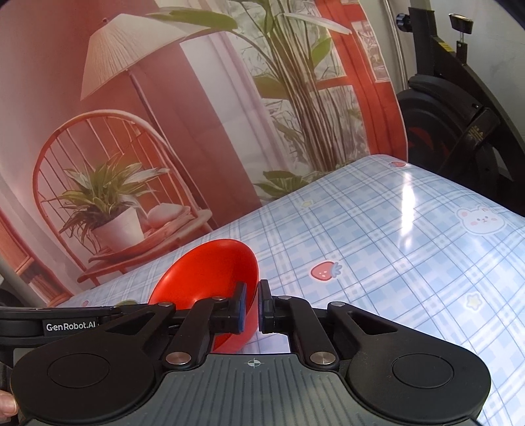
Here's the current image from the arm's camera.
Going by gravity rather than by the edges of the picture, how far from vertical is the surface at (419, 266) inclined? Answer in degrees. 90
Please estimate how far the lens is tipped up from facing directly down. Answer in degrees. 61
